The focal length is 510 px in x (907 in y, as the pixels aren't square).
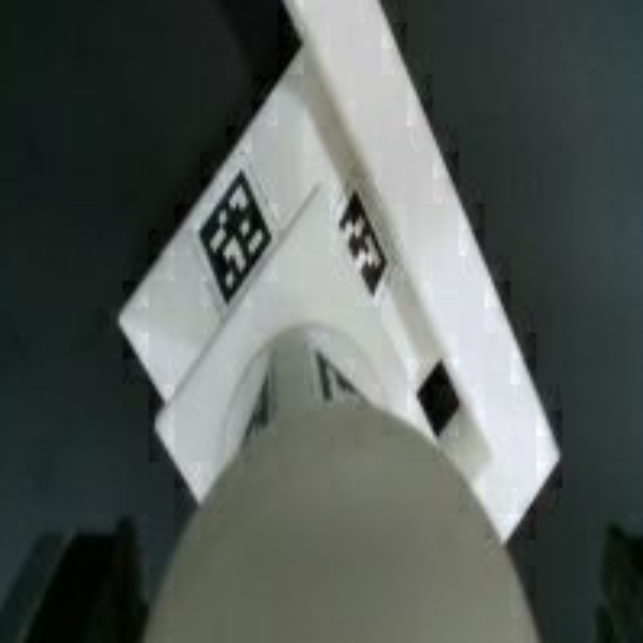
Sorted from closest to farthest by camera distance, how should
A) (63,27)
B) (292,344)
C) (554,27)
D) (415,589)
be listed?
1. (415,589)
2. (292,344)
3. (63,27)
4. (554,27)

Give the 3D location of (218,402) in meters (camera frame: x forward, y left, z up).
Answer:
(0.133, 0.027, -0.012)

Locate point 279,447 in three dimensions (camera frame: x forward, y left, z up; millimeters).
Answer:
(71, 6, -10)

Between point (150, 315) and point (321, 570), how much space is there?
0.131 metres

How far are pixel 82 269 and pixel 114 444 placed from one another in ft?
0.126

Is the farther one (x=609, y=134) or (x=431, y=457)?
(x=609, y=134)

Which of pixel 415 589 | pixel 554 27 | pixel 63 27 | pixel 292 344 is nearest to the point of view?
pixel 415 589

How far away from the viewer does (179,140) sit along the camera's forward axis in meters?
0.182

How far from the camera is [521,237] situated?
0.204 m

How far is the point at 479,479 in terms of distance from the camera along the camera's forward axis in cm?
18.5

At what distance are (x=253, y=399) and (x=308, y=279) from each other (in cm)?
2.6

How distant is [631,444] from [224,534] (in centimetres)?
22.0

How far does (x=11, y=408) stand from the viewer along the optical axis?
18.8 cm

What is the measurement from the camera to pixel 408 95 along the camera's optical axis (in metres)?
0.159

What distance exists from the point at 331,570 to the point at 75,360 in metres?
0.156

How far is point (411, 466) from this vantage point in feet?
0.227

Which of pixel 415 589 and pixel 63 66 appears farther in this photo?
pixel 63 66

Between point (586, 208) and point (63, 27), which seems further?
point (586, 208)

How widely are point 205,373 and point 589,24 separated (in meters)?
0.165

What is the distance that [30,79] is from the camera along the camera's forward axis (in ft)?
0.568

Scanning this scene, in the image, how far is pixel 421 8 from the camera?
7.34 inches

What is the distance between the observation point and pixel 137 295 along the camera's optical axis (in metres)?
0.178

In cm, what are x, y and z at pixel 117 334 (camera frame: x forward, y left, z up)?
(18.9, 7.4, -0.3)
